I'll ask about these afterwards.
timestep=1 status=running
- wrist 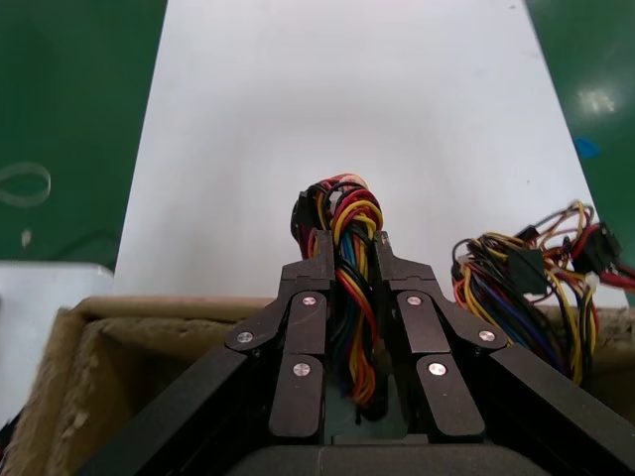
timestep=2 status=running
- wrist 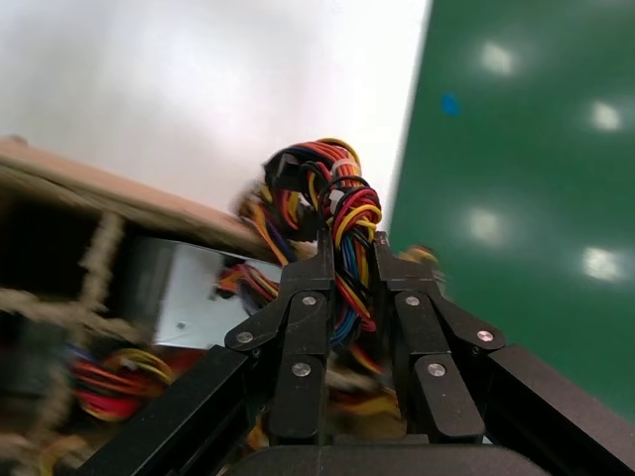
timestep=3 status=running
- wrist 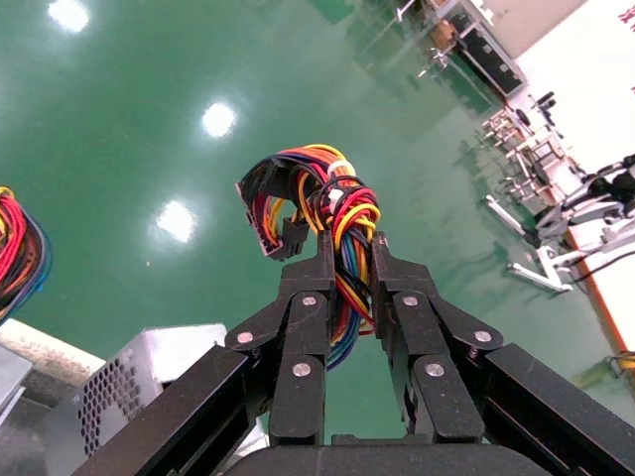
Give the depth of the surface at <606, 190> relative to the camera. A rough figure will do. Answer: about 3.54 m
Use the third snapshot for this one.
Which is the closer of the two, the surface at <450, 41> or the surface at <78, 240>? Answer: the surface at <78, 240>
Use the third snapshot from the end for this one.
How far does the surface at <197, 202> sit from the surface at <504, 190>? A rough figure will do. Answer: about 0.39 m
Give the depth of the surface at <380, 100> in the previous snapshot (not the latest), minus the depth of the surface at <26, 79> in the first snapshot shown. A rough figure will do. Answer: -0.83 m
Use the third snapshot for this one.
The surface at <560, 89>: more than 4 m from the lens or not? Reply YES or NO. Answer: YES
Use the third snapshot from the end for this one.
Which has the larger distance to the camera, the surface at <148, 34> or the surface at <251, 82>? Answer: the surface at <148, 34>
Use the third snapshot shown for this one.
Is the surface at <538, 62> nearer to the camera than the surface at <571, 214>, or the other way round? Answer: the surface at <571, 214>
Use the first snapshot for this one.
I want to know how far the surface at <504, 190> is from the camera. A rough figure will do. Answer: about 0.56 m
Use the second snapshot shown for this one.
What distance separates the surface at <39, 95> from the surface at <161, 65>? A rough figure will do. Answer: about 0.15 m
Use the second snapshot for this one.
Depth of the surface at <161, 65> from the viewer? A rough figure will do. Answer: about 0.58 m
